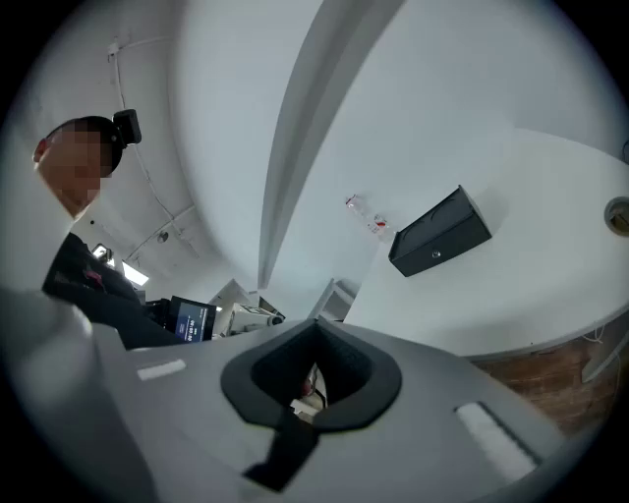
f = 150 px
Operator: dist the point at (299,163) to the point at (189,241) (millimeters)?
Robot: Close to 2972 mm.
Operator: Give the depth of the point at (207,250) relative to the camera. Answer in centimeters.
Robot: Approximately 305 cm.
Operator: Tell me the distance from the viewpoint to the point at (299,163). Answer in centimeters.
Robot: Roughly 76 cm from the viewpoint.
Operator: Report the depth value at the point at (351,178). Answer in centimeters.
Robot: It's roughly 66 cm from the lens.
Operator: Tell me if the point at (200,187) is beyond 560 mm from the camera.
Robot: Yes.
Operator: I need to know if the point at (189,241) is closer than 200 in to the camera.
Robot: Yes.
